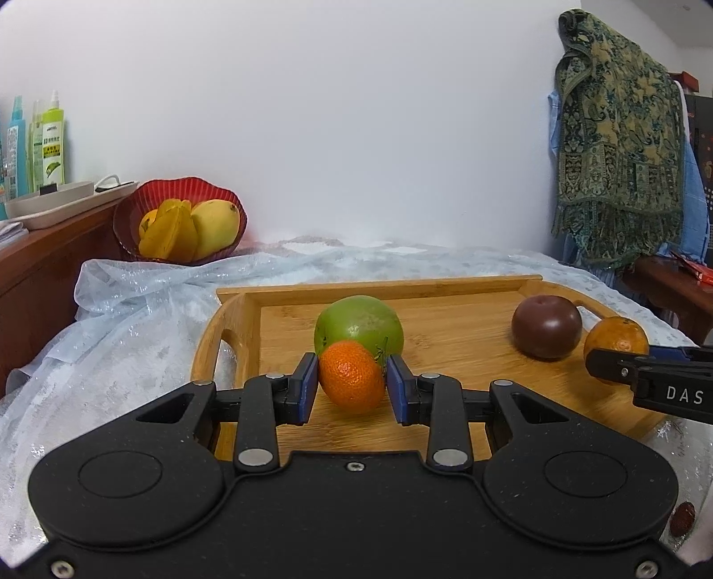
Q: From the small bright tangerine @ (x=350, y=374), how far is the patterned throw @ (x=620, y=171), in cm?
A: about 85 centimetres
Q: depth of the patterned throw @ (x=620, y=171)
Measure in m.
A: about 0.59 metres
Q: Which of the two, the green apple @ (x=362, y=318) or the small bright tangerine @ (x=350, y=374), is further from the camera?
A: the green apple
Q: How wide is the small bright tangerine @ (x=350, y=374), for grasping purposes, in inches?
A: about 1 inch
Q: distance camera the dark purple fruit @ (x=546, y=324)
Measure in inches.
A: about 9 inches
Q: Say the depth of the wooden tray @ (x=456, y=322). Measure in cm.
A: about 31 centimetres
